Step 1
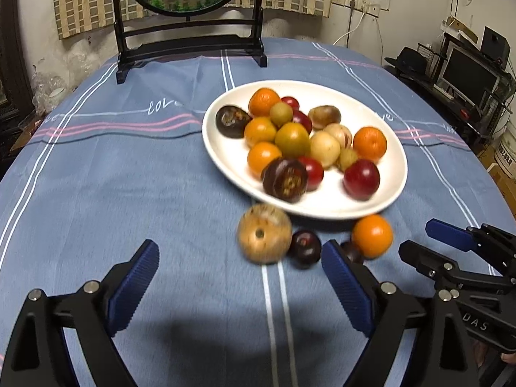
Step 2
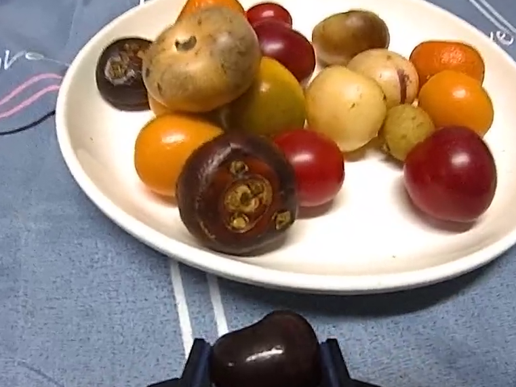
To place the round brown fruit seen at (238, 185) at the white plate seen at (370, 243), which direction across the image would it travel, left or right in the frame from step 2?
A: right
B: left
A

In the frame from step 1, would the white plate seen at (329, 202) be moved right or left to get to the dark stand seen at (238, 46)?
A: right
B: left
B

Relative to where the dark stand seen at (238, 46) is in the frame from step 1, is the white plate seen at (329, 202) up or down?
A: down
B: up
A

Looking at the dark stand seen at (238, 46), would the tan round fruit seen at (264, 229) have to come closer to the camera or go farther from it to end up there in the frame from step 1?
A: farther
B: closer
A

